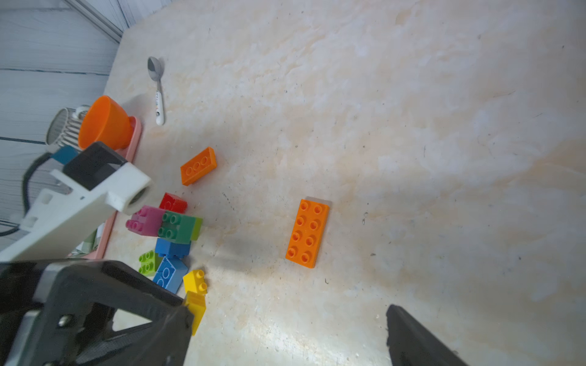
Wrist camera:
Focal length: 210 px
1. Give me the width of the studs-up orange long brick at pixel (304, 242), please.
3.1cm
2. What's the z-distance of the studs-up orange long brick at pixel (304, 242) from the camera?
21.3cm
